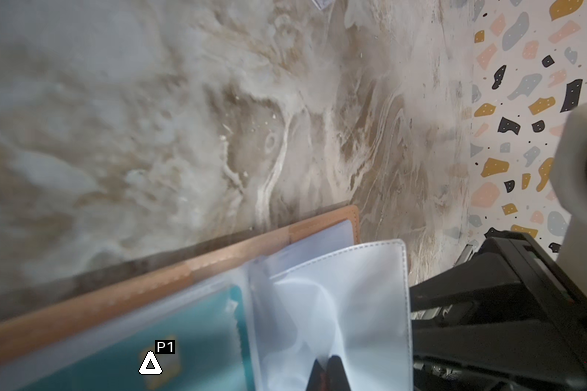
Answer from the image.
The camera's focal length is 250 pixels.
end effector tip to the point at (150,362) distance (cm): 5.7
